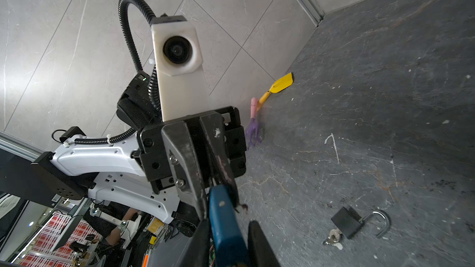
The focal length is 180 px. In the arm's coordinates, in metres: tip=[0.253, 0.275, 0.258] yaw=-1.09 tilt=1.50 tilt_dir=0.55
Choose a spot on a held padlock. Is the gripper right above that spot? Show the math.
Held padlock: pixel (228, 231)
Spot straight below the gripper: (227, 228)
Gap right in the image: about 0.016 m
Gap up in the image: about -0.013 m
Image right, in the arm's axes = (cos(yaw), sin(yaw)) = (cos(-1.09), sin(-1.09)) = (0.462, -0.887)
Image up, in the arm's axes = (-sin(yaw), cos(yaw)) = (0.887, 0.462)
Move = gap right * image right + gap up * image up = 0.016 * (0.462, -0.887) + (-0.013) * (0.887, 0.462) = (-0.004, -0.020) m
Target = tip + move = (0.253, 0.275) + (-0.004, -0.020) = (0.249, 0.255) m
Distance to move = sqrt((-0.004)^2 + (-0.020)^2) = 0.02040 m
Lined up (within 0.02 m)? 0.02040 >= 0.02, so no
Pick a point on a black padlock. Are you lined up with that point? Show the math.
Black padlock: pixel (346, 223)
Spot straight below the gripper: (227, 228)
Gap right in the image: about 0.000 m
Gap up in the image: about 0.093 m
Image right, in the arm's axes = (cos(yaw), sin(yaw)) = (cos(-1.09), sin(-1.09)) = (0.462, -0.887)
Image up, in the arm's axes = (-sin(yaw), cos(yaw)) = (0.887, 0.462)
Move = gap right * image right + gap up * image up = 0.000 * (0.462, -0.887) + 0.093 * (0.887, 0.462) = (0.082, 0.043) m
Target = tip + move = (0.253, 0.275) + (0.082, 0.043) = (0.335, 0.318) m
Distance to move = sqrt(0.082^2 + 0.043^2) = 0.093 m
Lined up (within 0.02 m)? 0.093 >= 0.02, so no
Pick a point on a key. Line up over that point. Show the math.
Key: pixel (331, 236)
Spot straight below the gripper: (227, 228)
Gap right in the image: about -0.029 m, ignoring height (the point only appears right of the landing spot because of the viewpoint)
Gap up in the image: about 0.087 m, ignoring height (the point only appears below the landing spot because of the viewpoint)
Image right, in the arm's axes = (cos(yaw), sin(yaw)) = (cos(-1.09), sin(-1.09)) = (0.462, -0.887)
Image up, in the arm's axes = (-sin(yaw), cos(yaw)) = (0.887, 0.462)
Move = gap right * image right + gap up * image up = -0.029 * (0.462, -0.887) + 0.087 * (0.887, 0.462) = (0.064, 0.066) m
Target = tip + move = (0.253, 0.275) + (0.064, 0.066) = (0.317, 0.341) m
Distance to move = sqrt(0.064^2 + 0.066^2) = 0.092 m
Lined up before moving (within 0.02 m)? 0.092 >= 0.02, so no
